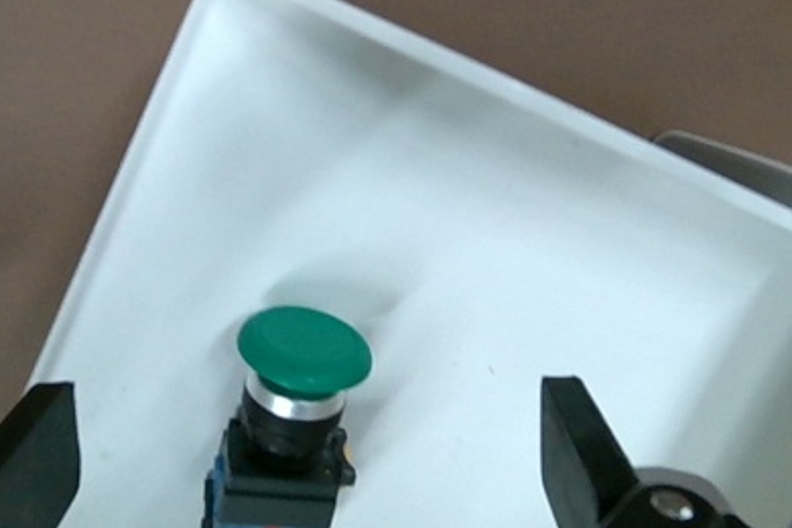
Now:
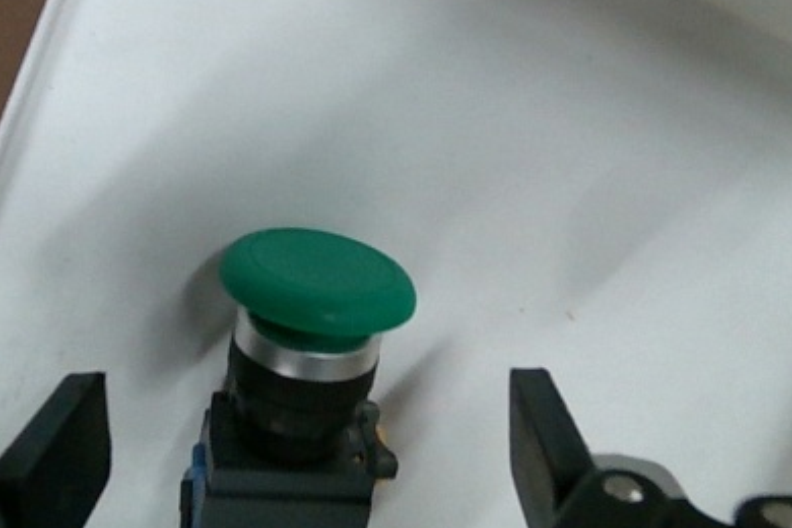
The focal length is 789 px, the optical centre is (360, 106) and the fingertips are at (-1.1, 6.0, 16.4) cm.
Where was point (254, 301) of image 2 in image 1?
[259, 365]
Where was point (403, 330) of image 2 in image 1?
[362, 385]
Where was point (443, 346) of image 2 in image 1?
[398, 388]
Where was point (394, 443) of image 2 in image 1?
[356, 460]
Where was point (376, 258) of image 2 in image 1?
[347, 335]
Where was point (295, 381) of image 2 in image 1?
[285, 419]
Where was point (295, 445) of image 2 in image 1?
[285, 461]
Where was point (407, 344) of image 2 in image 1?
[371, 388]
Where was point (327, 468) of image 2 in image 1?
[307, 476]
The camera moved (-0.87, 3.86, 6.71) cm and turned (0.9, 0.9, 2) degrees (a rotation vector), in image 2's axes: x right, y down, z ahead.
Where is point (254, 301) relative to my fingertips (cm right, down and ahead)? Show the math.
Same point in image 1: (259, 365)
Lens distortion: small
With the camera's turn undone = (259, 365) rotated by (-0.9, -0.9, -2) degrees = (255, 383)
Disparity in y = 383 - 301 = 82 px
Pixels from centre = 383 - 106 = 277 px
Depth = (focal length * move down - pixels from centre * move ahead) / disparity = (789 * 3.86 - 277 * 6.71) / 82 = (3045.54 - 1858.67) / 82 = 1186.87 / 82 = 14.5 cm
Right of the camera = (x - centre x) * depth / focal length = (254 - 360) * 14.5 / 789 = -1.9 cm
Down from the camera = (y - centre y) * depth / focal length = (301 - 106) * 14.5 / 789 = 3.6 cm
Offset = (right, down, depth) - fingertips = (-1.9, 3.6, 14.5) - (-1.1, 6.0, 16.4) = (-0.8, -2.4, -1.9) cm
If I closed now, would that point be between the fingertips? no
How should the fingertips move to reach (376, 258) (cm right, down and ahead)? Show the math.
Same point in image 1: (347, 335)
Lens distortion: small
With the camera's turn undone = (347, 335) rotated by (-0.9, -0.9, -2) degrees = (343, 349)
Disparity in y = 349 - 258 = 91 px
Pixels from centre = 349 - 106 = 243 px
Depth = (focal length * move down - pixels from centre * move ahead) / disparity = (789 * 3.86 - 243 * 6.71) / 91 = (3045.54 - 1630.53) / 91 = 1415.01 / 91 = 15.5 cm
Right of the camera = (x - centre x) * depth / focal length = (376 - 360) * 15.5 / 789 = 0.3 cm
Down from the camera = (y - centre y) * depth / focal length = (258 - 106) * 15.5 / 789 = 3.0 cm
Offset = (right, down, depth) - fingertips = (0.3, 3.0, 15.5) - (-1.1, 6.0, 16.4) = (1.4, -3.0, -0.9) cm
If I closed now, would that point be between the fingertips? no
